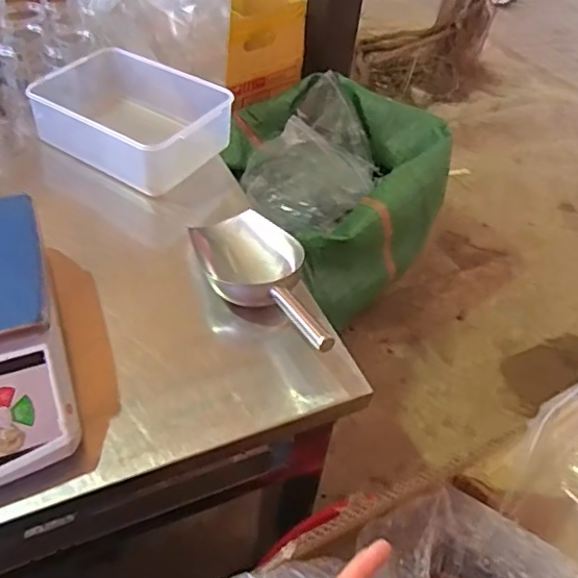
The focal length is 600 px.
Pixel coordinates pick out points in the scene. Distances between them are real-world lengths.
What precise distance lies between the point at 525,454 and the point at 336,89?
0.931m

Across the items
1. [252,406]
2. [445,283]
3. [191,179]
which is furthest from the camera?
[445,283]

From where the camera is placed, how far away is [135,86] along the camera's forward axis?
39.61 inches

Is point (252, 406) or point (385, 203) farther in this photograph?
point (385, 203)

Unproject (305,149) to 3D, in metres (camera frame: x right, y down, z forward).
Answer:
(0.039, -0.342, 1.439)

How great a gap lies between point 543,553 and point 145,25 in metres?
1.190

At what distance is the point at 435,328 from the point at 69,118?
95.8cm

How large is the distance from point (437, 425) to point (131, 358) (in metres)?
0.793

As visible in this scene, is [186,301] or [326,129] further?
[326,129]

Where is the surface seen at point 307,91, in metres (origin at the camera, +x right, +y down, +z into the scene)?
(0.045, -0.483, 1.420)

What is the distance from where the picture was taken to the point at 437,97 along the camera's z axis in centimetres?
223.8

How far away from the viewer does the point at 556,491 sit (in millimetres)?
680

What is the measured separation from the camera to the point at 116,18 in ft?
4.168

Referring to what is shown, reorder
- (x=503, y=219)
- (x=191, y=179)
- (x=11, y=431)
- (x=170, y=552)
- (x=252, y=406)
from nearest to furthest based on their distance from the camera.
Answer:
1. (x=11, y=431)
2. (x=252, y=406)
3. (x=191, y=179)
4. (x=170, y=552)
5. (x=503, y=219)

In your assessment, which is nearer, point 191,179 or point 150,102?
point 191,179

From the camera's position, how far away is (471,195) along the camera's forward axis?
1.796 m

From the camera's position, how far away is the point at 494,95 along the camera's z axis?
2.207 metres

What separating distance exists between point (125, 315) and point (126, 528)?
9.04 inches

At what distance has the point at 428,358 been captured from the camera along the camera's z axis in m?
1.370

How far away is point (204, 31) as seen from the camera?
1.152 m

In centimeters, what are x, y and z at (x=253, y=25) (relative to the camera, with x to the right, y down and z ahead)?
(-8.3, -63.4, 136.7)

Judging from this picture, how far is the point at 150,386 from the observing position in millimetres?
604

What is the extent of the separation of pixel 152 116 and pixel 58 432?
2.049 feet
